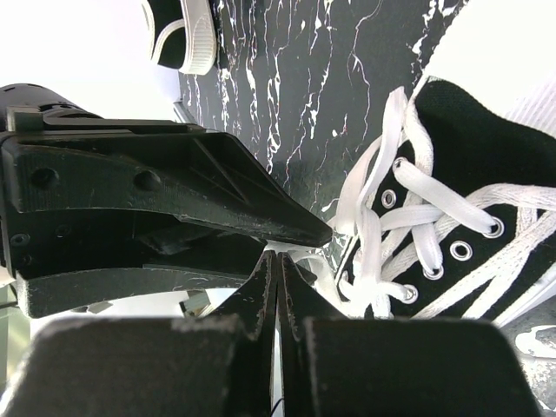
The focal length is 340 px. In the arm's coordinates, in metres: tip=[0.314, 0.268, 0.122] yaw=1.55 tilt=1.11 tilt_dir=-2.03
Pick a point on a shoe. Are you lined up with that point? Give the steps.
Shoe: at (180, 25)
Spot straight below the gripper: (350, 233)
Error right in the image ≈ -0.362 m
Error up in the image ≈ 0.098 m
Image right, in the arm's axes = (cos(yaw), sin(yaw)) = (cos(1.55), sin(1.55)) = (0.021, 1.000)
Image up, in the arm's axes = (-sin(yaw), cos(yaw)) = (-1.000, 0.021)
Move = error right * image right + error up * image up = -0.362 * (0.021, 1.000) + 0.098 * (-1.000, 0.021) = (-0.106, -0.360) m
Target = tip + move = (0.314, 0.268) + (-0.106, -0.360) = (0.208, -0.092) m
Length of the move = sqrt((-0.106)^2 + (-0.360)^2) = 0.375 m
Lined up (within 0.02 m)? 0.375 >= 0.02, so no
